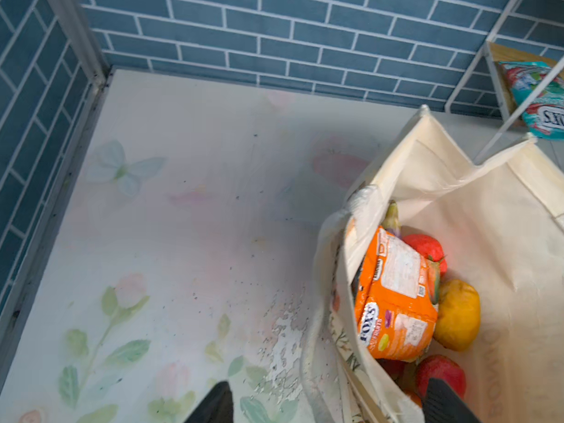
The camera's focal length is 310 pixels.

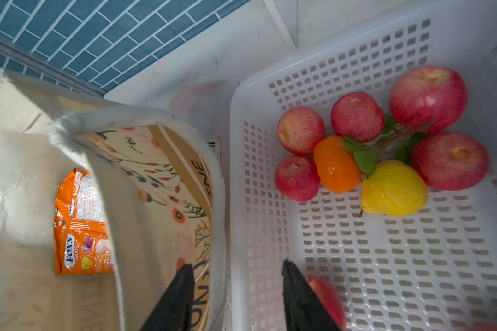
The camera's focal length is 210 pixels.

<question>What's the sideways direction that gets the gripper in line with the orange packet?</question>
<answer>Left</answer>
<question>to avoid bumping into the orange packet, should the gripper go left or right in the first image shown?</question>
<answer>Left</answer>
